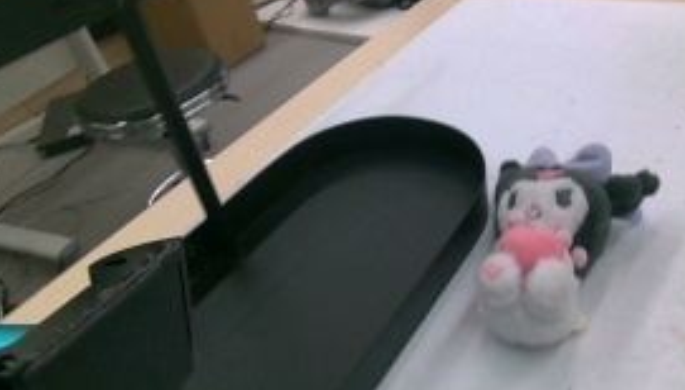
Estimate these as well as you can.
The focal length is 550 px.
The range from the camera to the plush toy near (539, 249) is 9.6 inches.
In this image, the depth of the surface at (259, 264) is roughly 14.2 inches.
Relative to the camera, the tray near (307, 333) sits at a depth of 11.9 inches.
The surface at (473, 56) sits 22.0 inches from the camera.
Of the surface at (610, 127) and the surface at (11, 87), the one farther from the camera is the surface at (11, 87).
By my estimate, the surface at (491, 188) is 14.8 inches from the camera.
The surface at (259, 264) and the plush toy near (539, 249) are 7.4 inches apart.
